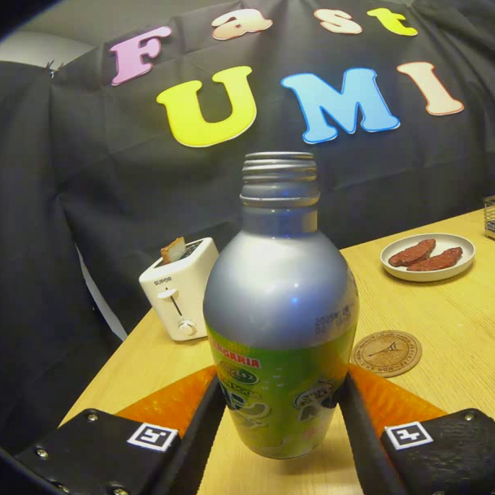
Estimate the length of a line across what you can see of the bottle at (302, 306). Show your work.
True size ~ 5.8 cm
Edges: (204, 306), (358, 306)
Apparent size = 358 - 204 = 154 px
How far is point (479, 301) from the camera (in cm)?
31.2
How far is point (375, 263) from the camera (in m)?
0.544
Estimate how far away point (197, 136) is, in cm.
66.1
